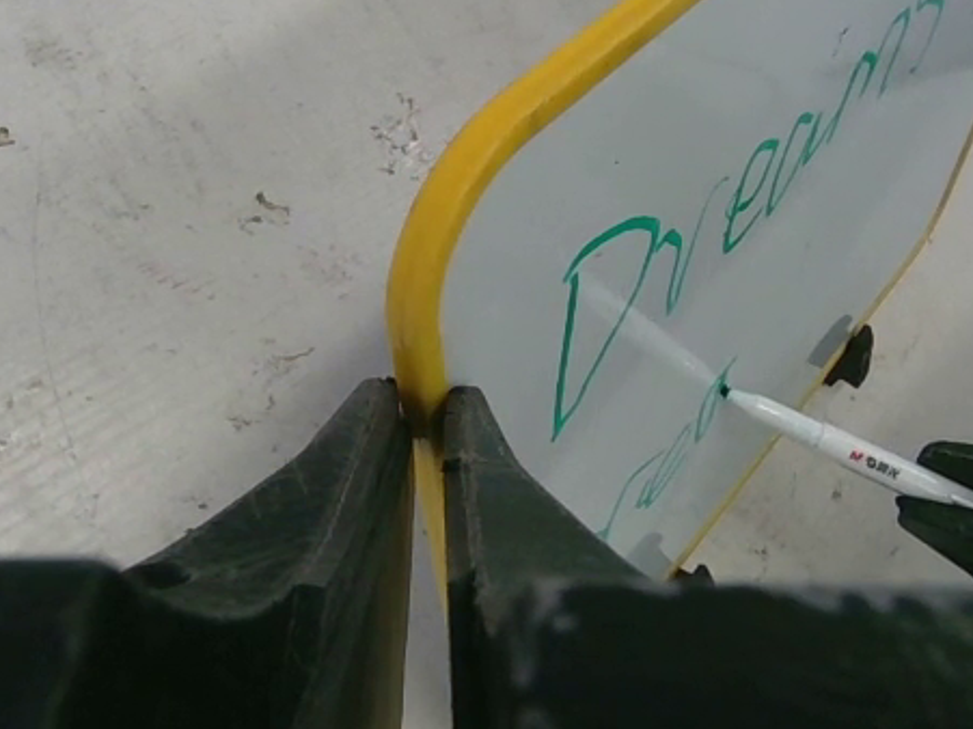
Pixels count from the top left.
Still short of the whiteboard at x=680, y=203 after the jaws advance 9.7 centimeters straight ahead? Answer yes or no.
No.
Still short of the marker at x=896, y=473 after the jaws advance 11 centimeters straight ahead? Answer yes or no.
No.
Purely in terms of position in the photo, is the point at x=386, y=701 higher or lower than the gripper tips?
Lower.
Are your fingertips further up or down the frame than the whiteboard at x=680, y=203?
Down.
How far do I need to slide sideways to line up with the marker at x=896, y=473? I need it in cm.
Right: 13.4 centimeters.
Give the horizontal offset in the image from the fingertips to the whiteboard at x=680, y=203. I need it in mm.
Right: 49 millimeters.
